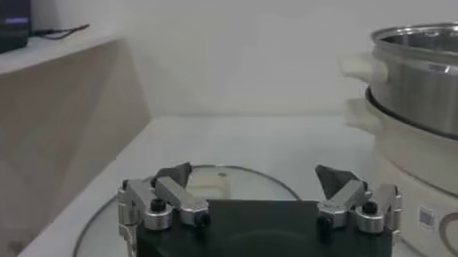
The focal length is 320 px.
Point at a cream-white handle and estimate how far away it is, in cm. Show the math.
Position in the image: (363, 67)
Edges: (342, 71), (386, 66)
Size in the image = sqrt((386 - 342)^2 + (71 - 66)^2) = 44 px
Physical size: about 4.5 cm
Distance from the camera = focal length * physical size / size in the image = 320 * 4.5 / 44 = 32.7 cm
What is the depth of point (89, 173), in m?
0.890
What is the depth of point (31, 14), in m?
0.724
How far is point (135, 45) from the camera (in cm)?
76.8
